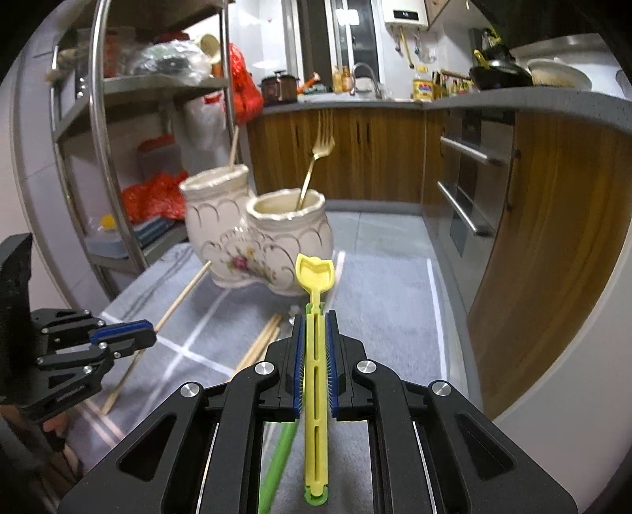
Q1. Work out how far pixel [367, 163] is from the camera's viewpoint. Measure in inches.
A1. 58.2 in from the camera.

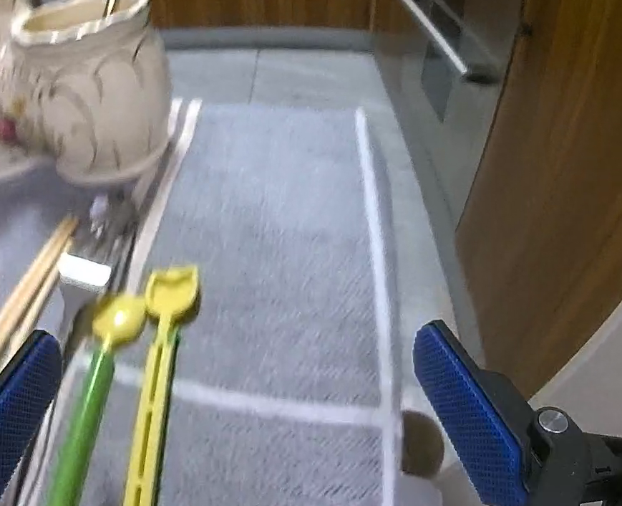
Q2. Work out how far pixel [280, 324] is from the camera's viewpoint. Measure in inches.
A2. 7.3 in from the camera.

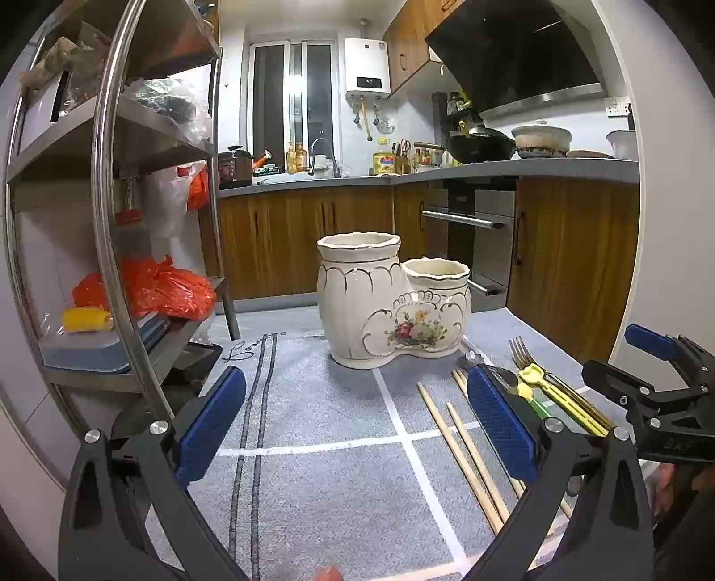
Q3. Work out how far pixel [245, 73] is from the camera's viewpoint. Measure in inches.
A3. 62.3 in from the camera.

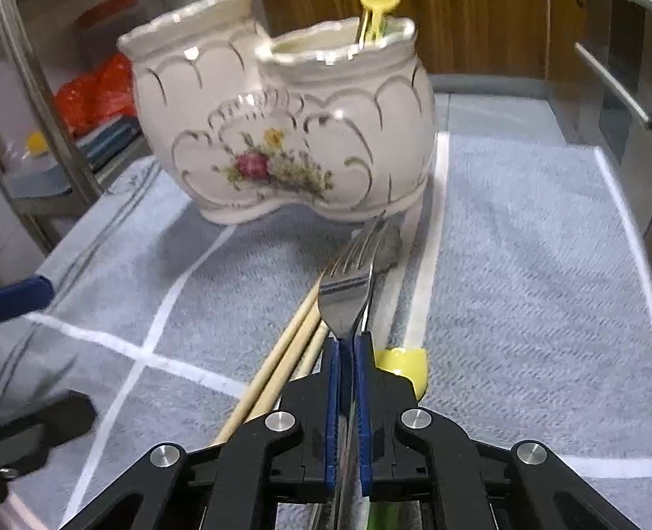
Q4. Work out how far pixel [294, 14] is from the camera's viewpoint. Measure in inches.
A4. 53.3 in from the camera.

